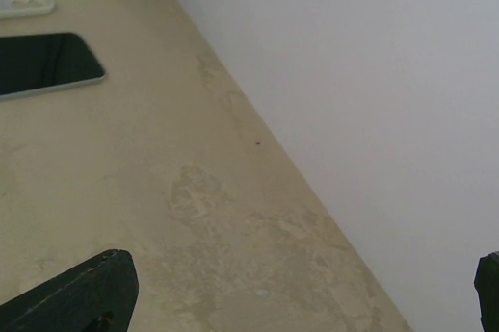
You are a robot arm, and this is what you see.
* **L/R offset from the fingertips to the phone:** left by 29 cm
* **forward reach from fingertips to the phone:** 32 cm
